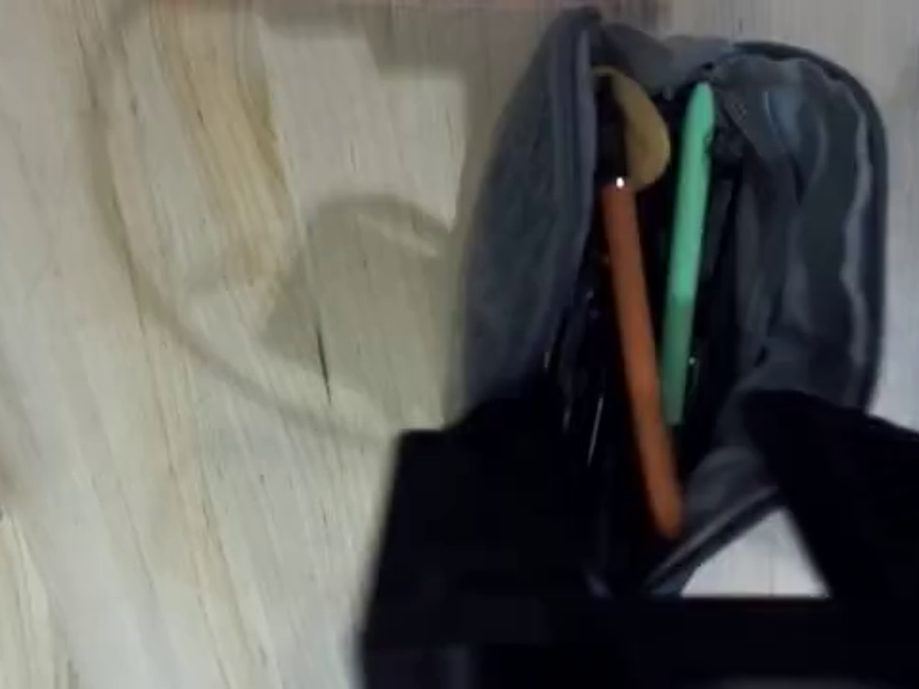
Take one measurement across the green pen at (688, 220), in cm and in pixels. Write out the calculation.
Actual size ≈ 10.9 cm
Endpoints: (670, 425), (700, 84)
Size in pixels = sqrt((700 - 670)^2 + (425 - 84)^2) = 342 px
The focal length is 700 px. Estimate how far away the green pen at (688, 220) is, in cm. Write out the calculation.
Distance from the camera = focal length * actual size / size in pixels = 700 * 10.9 / 342 = 22.3 cm
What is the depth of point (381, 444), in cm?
28.6
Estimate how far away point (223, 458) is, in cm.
28.5
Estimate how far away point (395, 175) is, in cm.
25.2
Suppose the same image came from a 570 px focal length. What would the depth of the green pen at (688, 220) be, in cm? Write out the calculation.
Distance from the camera = focal length * actual size / size in pixels = 570 * 10.9 / 342 = 18.2 cm
